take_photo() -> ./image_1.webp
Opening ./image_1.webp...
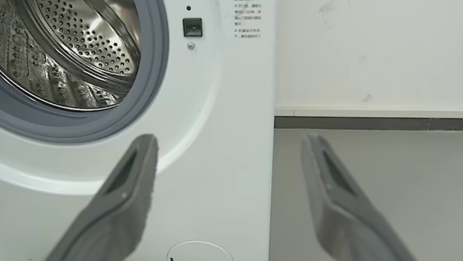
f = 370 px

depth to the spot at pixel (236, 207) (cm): 55.0
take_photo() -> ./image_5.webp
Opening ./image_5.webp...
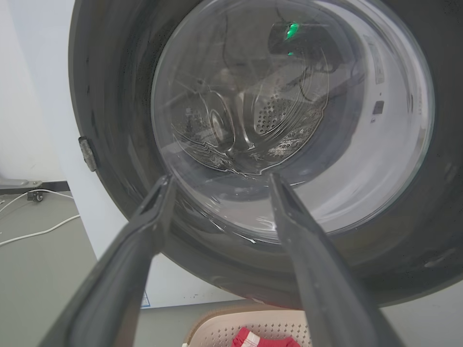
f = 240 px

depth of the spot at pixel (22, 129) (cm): 87.9
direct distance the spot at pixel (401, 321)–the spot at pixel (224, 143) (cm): 59.8
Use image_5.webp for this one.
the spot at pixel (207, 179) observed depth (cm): 42.6
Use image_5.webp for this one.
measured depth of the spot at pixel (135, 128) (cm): 31.8
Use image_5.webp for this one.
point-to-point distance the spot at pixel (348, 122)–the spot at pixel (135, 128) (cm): 33.4
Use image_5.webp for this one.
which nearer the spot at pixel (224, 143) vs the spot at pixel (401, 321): spot at pixel (224, 143)
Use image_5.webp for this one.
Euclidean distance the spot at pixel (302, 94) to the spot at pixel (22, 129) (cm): 106.0
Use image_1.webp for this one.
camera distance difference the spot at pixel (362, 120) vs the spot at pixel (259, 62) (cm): 68.8
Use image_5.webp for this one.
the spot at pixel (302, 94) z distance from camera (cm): 38.3
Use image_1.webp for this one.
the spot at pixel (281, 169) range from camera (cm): 98.1
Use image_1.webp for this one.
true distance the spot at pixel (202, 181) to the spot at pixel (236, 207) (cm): 6.8
